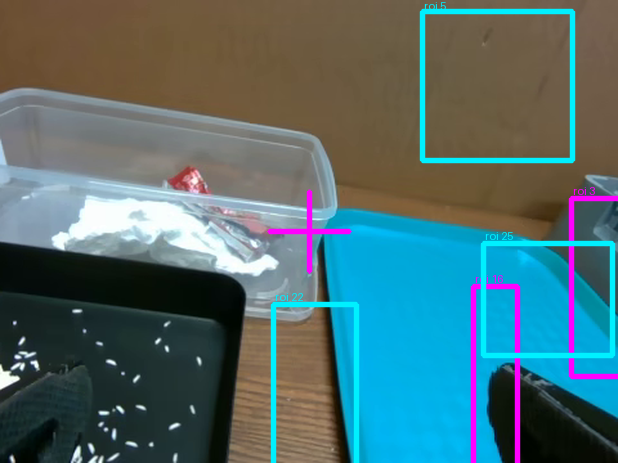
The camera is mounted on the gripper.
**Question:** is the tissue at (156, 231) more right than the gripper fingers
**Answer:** No

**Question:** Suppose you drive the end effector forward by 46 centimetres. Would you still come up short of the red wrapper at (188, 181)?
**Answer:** No

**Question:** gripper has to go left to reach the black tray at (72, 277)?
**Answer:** Yes

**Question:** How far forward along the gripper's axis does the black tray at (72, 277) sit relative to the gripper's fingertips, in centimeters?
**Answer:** 19.8 centimetres

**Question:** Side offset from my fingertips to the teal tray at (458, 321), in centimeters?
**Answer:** 15.8 centimetres right

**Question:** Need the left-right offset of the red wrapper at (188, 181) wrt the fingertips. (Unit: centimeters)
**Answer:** 10.5 centimetres left

